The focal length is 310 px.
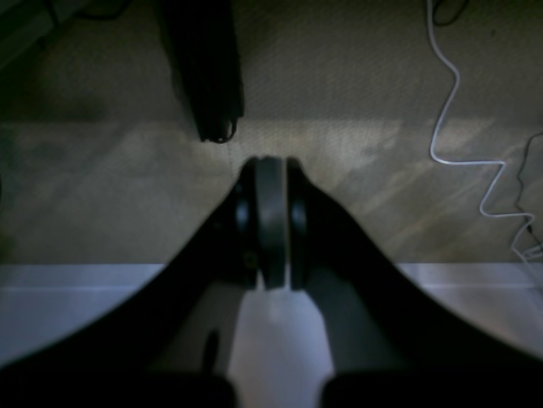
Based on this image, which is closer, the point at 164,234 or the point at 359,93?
the point at 359,93

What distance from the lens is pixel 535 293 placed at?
3.619 feet

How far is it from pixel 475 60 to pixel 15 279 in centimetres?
157.6

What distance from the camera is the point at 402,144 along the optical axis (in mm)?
773

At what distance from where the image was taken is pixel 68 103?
69.8 cm

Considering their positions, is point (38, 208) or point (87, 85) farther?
point (38, 208)

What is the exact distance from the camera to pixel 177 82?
66.4cm

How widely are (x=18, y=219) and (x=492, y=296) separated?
63.49 inches

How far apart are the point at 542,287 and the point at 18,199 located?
1.776 m

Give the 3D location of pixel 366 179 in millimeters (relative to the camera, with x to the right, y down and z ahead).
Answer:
(265, -67, 856)

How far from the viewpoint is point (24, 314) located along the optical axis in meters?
1.115

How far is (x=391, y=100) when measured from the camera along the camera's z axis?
27.05 inches

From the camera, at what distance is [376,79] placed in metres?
0.655

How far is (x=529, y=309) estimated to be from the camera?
1.073m

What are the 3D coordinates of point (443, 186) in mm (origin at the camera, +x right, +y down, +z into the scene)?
(498, -50, 876)

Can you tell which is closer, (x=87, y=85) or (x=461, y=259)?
(x=87, y=85)

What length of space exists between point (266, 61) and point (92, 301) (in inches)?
41.11

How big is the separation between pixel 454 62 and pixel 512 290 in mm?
938

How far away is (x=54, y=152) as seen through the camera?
2.592 ft

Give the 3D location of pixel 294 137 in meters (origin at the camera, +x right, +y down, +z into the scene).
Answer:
(0.058, -0.162, 0.757)

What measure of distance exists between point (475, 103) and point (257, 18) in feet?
1.712
